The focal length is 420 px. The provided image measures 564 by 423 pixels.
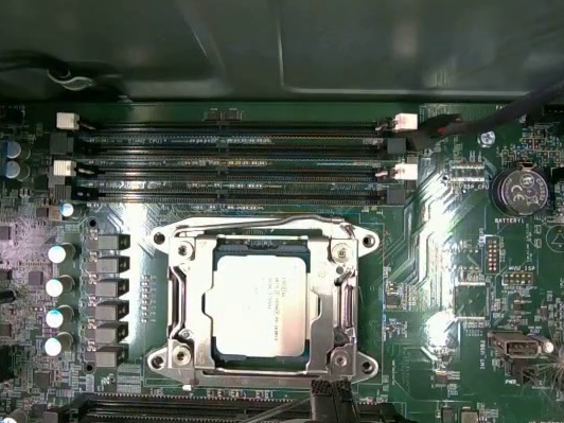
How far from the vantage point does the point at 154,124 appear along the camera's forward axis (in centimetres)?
19.0

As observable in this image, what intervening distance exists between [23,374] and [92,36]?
156 mm

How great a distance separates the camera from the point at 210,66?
159 millimetres

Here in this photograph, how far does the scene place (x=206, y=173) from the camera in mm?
191

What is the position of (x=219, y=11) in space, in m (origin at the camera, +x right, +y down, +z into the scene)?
(-0.017, -0.056, 0.117)

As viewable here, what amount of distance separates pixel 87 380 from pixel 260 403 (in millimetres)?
80

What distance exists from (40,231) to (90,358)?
0.207ft

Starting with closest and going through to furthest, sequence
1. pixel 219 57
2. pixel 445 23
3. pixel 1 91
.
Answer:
pixel 445 23 < pixel 219 57 < pixel 1 91

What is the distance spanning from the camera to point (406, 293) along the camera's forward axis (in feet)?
0.618

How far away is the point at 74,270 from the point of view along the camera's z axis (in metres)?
0.193

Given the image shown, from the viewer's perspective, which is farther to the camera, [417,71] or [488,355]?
[488,355]

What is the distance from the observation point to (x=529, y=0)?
0.107m

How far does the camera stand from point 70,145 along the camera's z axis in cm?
17.5

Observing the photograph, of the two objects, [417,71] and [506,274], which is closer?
[417,71]

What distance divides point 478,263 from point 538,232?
3.0cm

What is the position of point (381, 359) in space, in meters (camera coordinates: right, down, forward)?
(0.044, 0.066, 0.188)

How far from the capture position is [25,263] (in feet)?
0.635

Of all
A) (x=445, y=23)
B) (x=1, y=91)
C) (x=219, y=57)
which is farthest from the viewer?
(x=1, y=91)

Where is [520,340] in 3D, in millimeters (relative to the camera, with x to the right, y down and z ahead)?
(98, 53, 174)

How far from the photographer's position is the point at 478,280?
0.616ft

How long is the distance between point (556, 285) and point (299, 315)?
0.376 ft

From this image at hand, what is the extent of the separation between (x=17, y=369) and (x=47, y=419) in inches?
1.35
